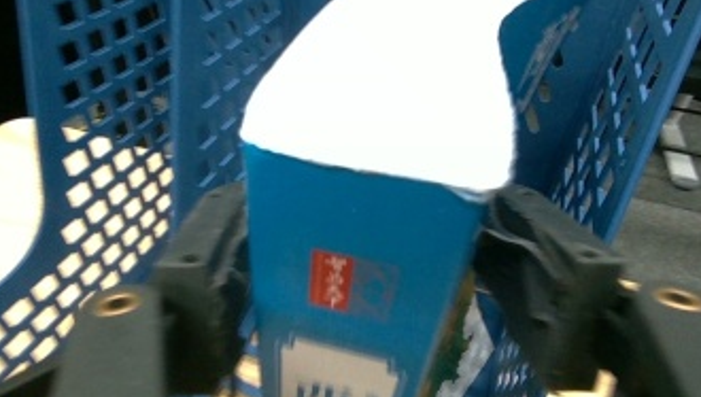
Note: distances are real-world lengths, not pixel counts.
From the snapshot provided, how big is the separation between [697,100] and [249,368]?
6.691ft

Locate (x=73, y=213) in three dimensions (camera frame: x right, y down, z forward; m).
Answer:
(-0.155, 0.008, 0.250)

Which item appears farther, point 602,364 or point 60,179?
point 60,179

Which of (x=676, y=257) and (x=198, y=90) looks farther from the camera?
(x=676, y=257)

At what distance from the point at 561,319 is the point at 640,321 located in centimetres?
1.1

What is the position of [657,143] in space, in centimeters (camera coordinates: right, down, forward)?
(106.5, -19.4, 164.6)

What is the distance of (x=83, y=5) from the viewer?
21.9cm

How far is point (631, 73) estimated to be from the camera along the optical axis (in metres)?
0.17

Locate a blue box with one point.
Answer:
[377, 245]

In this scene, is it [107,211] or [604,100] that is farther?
[107,211]

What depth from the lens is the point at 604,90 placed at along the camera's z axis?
0.20 meters

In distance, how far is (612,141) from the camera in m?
0.17

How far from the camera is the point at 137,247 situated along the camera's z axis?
12.18 inches

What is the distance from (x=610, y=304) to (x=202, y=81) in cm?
17.3

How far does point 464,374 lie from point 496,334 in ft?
0.12

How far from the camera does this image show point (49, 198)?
233 mm

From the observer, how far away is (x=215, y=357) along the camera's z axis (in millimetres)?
72

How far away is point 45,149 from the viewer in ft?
0.73
